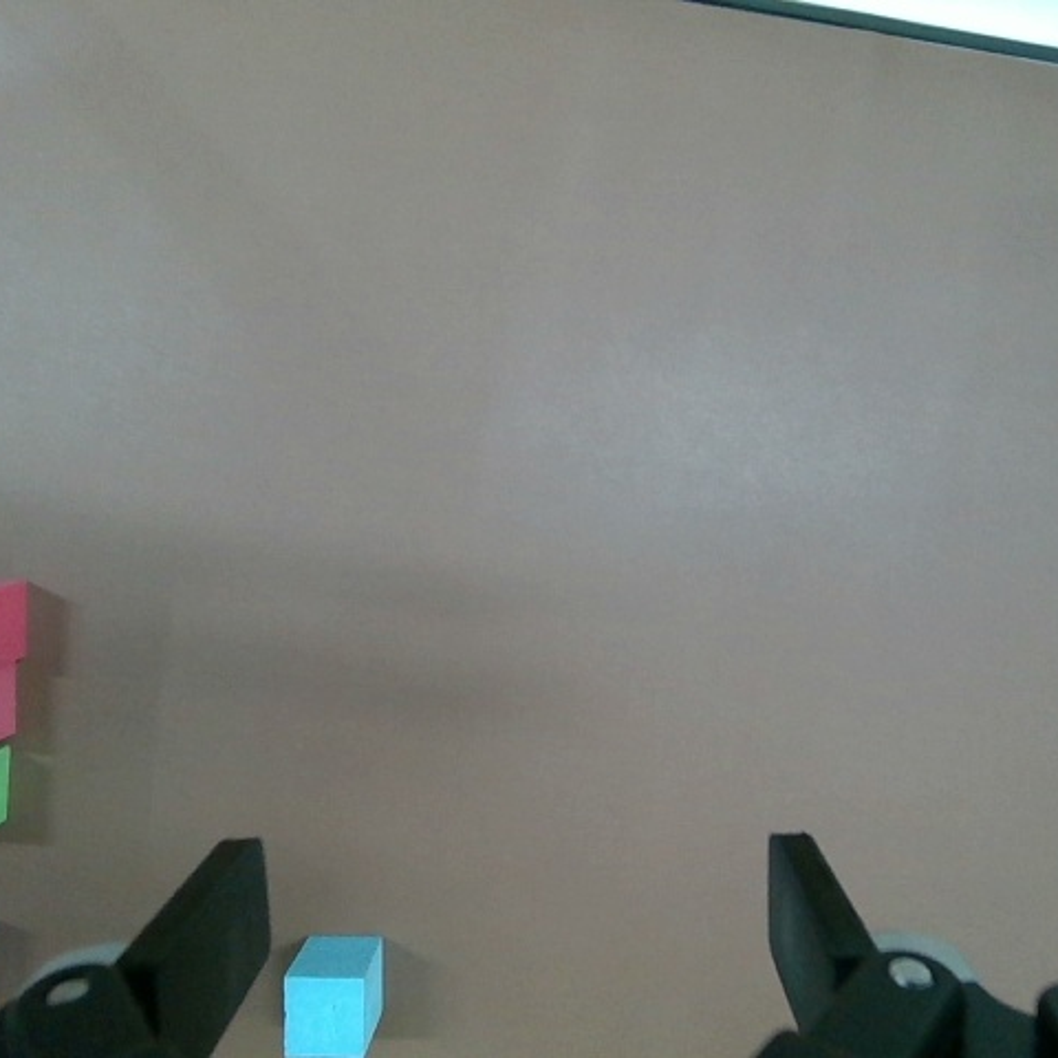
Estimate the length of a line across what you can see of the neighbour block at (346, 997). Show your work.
True span ≈ 7.2 cm
Edges: (285, 997), (382, 997)
Span in pixels = 382 − 285 = 97 px
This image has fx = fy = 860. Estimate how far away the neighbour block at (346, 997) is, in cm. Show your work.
Depth = focal length × true span / span in pixels = 860 × 7.2 / 97 = 63.8 cm
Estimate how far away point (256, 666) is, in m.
0.655
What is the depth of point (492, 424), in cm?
64.2
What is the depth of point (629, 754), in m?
0.658
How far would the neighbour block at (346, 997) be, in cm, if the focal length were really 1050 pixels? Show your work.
Depth = focal length × true span / span in pixels = 1050 × 7.2 / 97 = 77.9 cm
